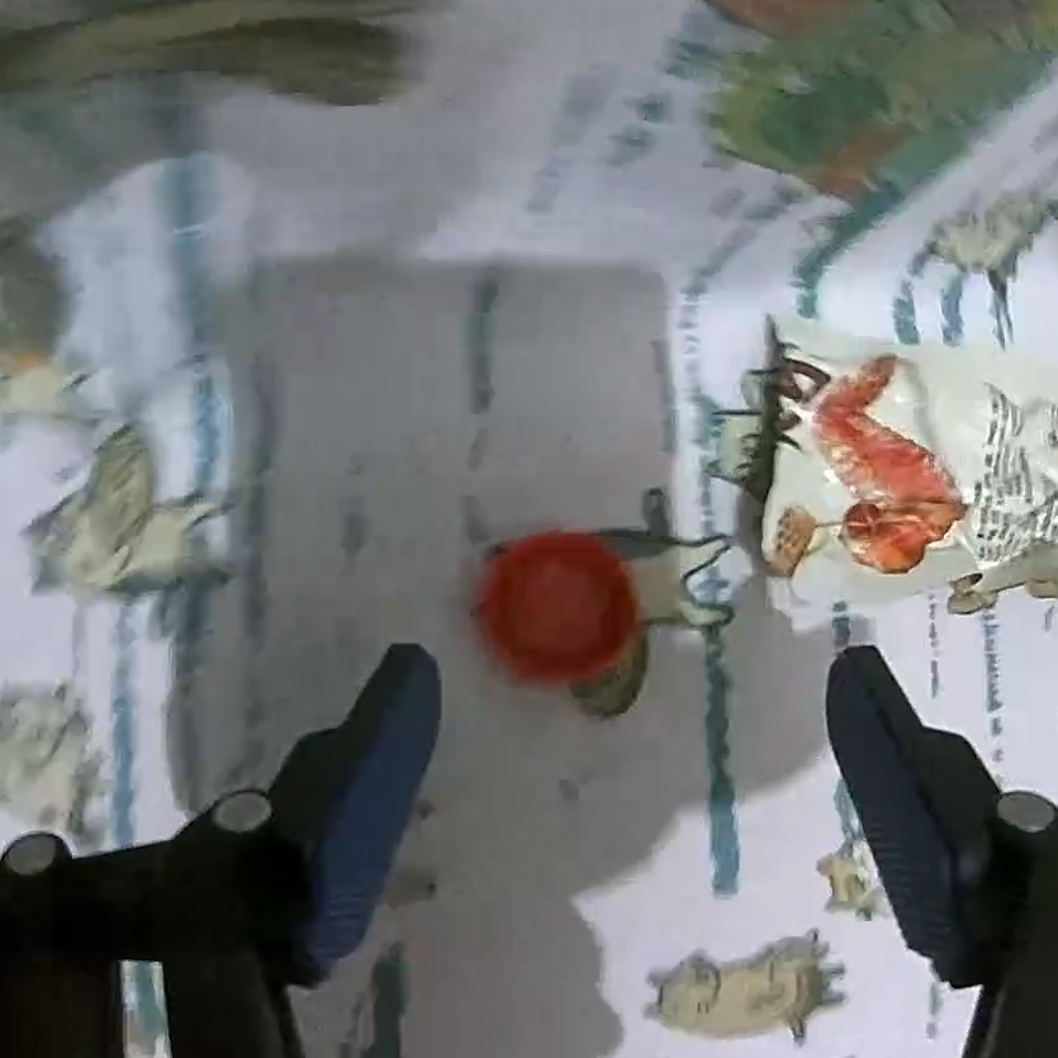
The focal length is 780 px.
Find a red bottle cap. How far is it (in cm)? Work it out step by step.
Pixel: (559, 612)
Edges: (478, 607), (636, 607)
Span in the image = 636 − 478 = 158 px
Physical span ≈ 3.1 cm
Depth = focal length × physical span ÷ span in the image = 780 × 3.1 ÷ 158 = 15.3 cm
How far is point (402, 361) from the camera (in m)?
0.158
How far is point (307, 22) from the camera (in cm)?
6.9
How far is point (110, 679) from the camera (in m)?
0.131
